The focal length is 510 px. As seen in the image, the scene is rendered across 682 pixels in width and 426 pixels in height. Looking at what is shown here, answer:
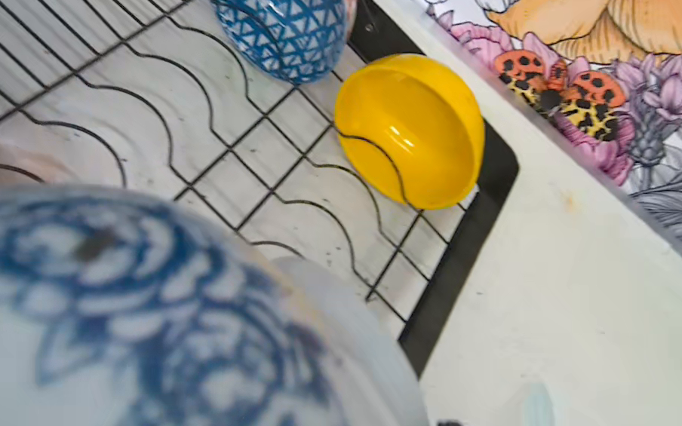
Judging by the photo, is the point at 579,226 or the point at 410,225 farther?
the point at 579,226

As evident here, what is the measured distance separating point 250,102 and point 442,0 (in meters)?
0.260

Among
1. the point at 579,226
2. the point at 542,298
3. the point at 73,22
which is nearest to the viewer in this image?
the point at 73,22

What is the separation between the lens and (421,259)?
371 mm

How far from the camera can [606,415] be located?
429 mm

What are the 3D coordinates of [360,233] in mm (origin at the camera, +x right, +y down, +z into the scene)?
(16, 13, 358)

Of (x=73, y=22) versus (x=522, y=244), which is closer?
(x=73, y=22)

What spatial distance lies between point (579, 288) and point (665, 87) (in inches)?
7.95

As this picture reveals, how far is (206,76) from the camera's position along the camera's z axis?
1.135 feet

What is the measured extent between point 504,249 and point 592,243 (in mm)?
120

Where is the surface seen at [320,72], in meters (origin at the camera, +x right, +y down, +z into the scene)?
(-0.013, -0.091, 0.348)

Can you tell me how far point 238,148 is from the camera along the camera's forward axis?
34.0 centimetres

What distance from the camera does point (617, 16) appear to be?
42.7cm

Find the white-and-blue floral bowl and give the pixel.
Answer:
(72, 388)

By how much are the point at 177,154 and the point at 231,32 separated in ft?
0.314

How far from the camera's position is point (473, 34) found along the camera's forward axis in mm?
513

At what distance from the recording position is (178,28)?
34.9 centimetres

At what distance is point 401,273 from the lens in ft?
1.186
